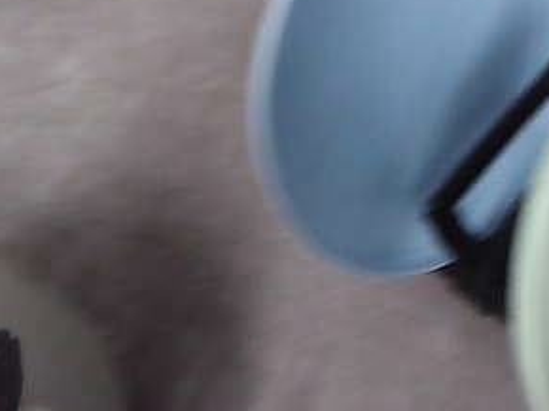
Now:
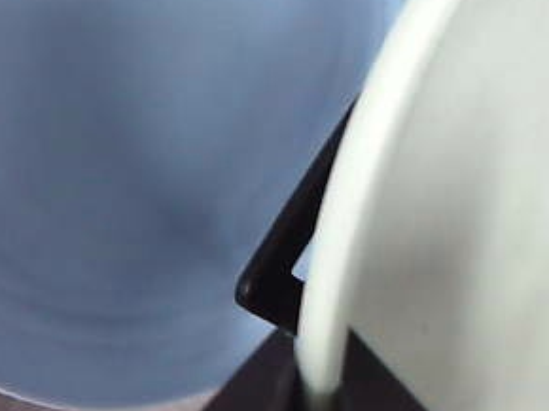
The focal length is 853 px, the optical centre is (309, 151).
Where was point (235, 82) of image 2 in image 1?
[435, 87]
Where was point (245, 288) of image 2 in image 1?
[432, 209]
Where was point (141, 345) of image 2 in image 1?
[357, 239]
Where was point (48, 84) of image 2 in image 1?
[341, 66]
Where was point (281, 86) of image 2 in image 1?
[461, 95]
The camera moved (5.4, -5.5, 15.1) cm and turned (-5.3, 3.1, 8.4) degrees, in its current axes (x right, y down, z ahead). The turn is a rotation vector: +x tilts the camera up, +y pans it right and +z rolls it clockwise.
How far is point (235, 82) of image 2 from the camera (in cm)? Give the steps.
Match in image 1: (435, 87)
Lens distortion: small
With the camera's turn undone = (435, 87) rotated by (5.3, -3.1, -8.4) degrees = (373, -7)
Parallax in x = 373 - 235 = 138 px
Pixels from centre = 373 - 309 = 64 px
Depth = (focal length × move right - pixels from centre × move ahead) / parallax = (853 × 5.4 - 64 × 15.1) / 138 = (4606.2 - 966.4) / 138 = 3639.8 / 138 = 26.4 cm
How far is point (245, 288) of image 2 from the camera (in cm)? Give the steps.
Match in image 1: (432, 209)
Lens distortion: small
With the camera's turn undone = (432, 209) rotated by (5.3, -3.1, -8.4) degrees = (387, 115)
Parallax in y = 115 - 288 = -173 px
Pixels from centre = 115 - 151 = -36 px
Depth = (focal length × move down - pixels from centre × move ahead) / parallax = (853 × (-5.5) - (-36) × 15.1) / (-173) = (-4691.5 - (-543.6)) / (-173) = -4147.9 / (-173) = 24.0 cm
